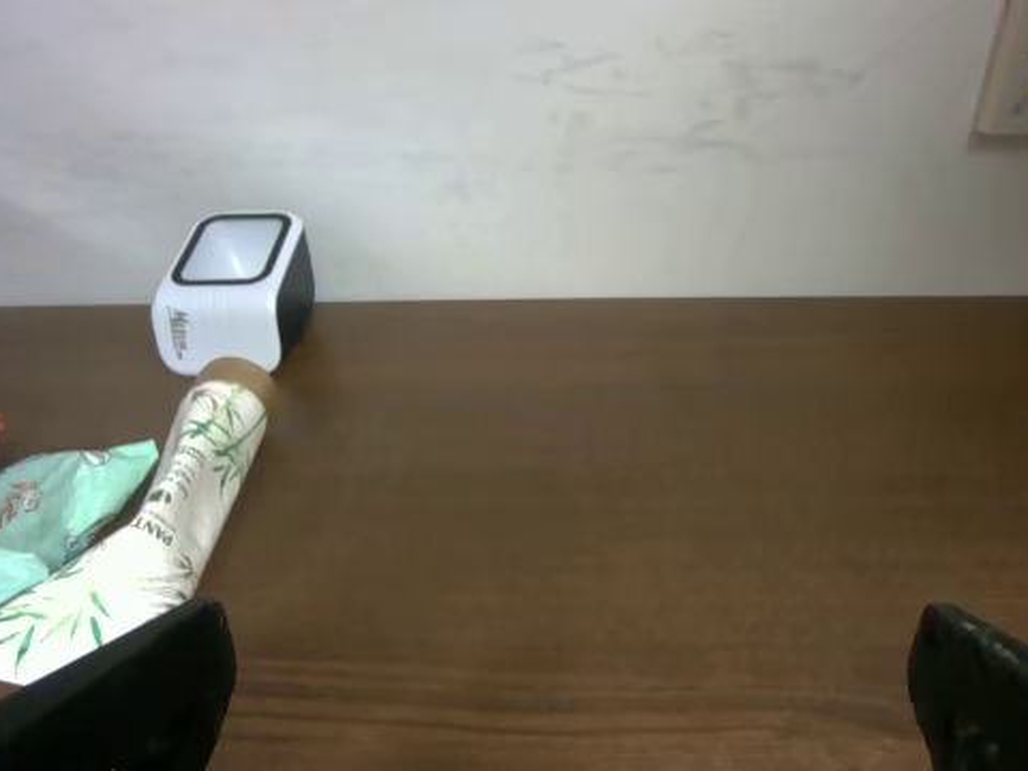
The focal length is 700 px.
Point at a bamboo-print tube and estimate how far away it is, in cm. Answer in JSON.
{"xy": [133, 577], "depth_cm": 28.9}
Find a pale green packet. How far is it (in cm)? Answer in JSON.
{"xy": [24, 525], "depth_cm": 30.9}
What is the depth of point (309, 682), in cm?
28.4
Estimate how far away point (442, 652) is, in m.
0.297
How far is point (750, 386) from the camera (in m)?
0.490
